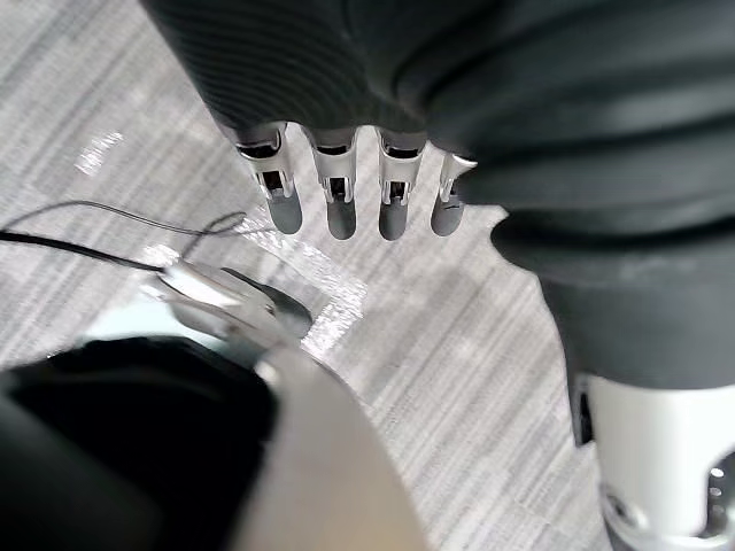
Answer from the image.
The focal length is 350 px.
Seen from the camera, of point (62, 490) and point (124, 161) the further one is point (124, 161).
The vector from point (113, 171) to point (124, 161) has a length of 24mm.
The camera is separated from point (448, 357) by 630mm.
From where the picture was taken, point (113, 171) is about 547mm away.
